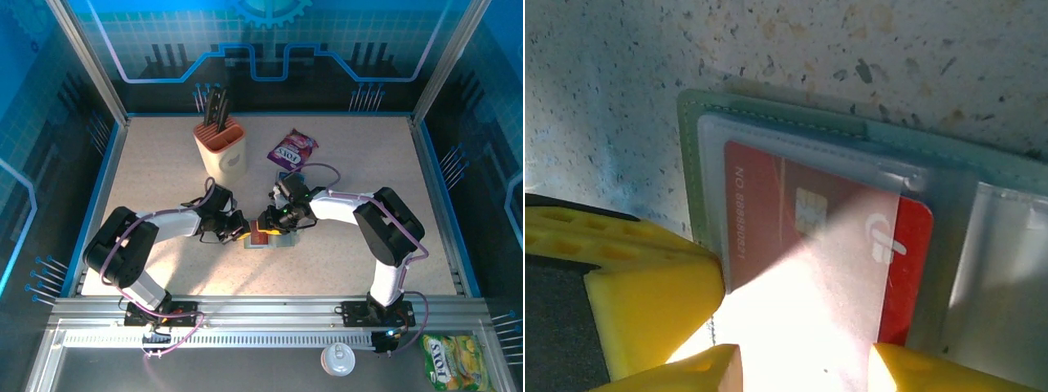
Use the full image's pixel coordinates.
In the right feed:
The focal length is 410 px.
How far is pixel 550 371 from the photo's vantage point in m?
0.095

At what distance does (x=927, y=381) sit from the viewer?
0.069m

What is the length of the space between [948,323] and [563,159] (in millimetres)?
211

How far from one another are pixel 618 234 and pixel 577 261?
0.027 m

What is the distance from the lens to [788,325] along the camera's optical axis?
11.1 centimetres

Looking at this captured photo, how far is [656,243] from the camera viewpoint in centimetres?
12.3

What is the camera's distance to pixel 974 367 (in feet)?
0.264

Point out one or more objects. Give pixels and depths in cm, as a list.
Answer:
- red card (777, 208): 9.9 cm

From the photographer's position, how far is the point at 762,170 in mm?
98

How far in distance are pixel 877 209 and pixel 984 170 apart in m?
0.020

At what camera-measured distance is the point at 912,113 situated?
0.080 metres

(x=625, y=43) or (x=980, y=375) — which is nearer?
(x=980, y=375)

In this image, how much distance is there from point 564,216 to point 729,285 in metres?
0.057

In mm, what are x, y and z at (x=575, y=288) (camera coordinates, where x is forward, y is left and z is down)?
(92, 47, 21)

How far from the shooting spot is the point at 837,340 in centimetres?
9.9

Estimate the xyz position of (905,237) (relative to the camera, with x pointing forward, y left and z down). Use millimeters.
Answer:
(77, -22, 8)

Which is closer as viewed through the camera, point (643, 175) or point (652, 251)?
point (652, 251)

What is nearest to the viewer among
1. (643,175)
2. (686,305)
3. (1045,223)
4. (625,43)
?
(1045,223)
